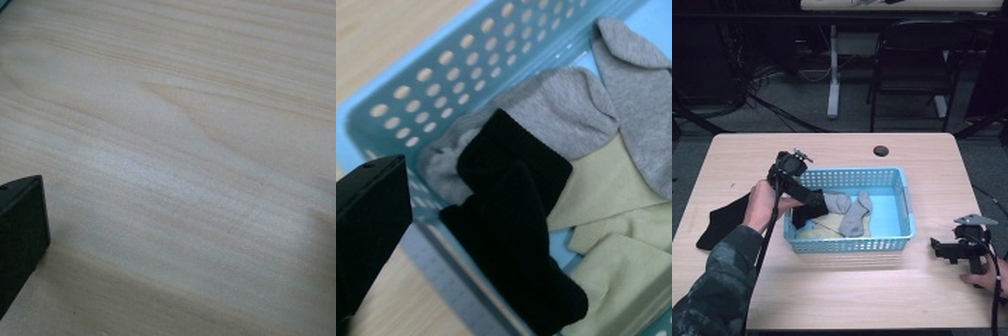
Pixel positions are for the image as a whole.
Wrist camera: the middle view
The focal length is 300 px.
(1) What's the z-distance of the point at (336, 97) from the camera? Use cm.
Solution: 24.5
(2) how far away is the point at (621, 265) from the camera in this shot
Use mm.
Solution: 191
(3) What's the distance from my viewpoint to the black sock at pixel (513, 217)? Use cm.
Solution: 13.4
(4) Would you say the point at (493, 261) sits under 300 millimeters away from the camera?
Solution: Yes.
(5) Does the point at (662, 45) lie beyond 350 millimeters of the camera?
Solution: No.
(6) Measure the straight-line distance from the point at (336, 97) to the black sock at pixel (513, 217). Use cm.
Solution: 18.9
